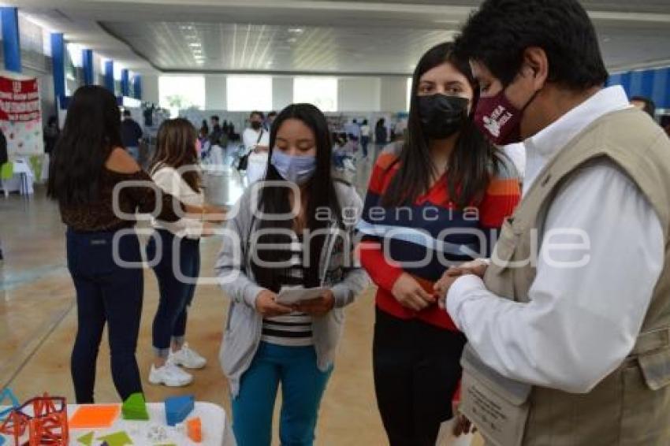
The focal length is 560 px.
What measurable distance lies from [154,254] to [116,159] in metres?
0.90

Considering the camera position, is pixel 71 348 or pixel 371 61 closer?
pixel 71 348

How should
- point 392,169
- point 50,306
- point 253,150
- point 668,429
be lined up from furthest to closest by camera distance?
point 253,150 → point 50,306 → point 392,169 → point 668,429

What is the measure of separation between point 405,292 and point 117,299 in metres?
1.27

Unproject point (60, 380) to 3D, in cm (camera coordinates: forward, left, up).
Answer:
(298, 146, -84)

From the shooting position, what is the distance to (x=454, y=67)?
1.54 metres

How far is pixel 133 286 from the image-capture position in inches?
87.6

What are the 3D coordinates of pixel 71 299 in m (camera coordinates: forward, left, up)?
(4.29, 2.01, -0.58)

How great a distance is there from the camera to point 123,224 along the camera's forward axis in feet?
7.19

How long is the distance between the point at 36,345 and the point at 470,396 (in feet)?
10.5

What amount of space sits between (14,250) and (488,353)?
6.15 m

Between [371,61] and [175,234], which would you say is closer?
[175,234]

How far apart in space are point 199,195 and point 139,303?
0.95 metres

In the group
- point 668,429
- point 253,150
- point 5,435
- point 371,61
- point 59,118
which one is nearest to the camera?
point 668,429

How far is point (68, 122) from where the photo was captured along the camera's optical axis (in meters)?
2.12

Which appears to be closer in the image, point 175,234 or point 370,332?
point 175,234

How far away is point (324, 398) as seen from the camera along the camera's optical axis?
9.43 ft

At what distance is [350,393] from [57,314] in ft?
7.55

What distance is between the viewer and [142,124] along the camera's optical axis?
16188mm

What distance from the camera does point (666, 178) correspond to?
2.54 feet

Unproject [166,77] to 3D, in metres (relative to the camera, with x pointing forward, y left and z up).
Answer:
(30.67, 9.16, 7.92)

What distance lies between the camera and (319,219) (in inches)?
70.2

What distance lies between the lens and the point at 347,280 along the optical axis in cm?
181
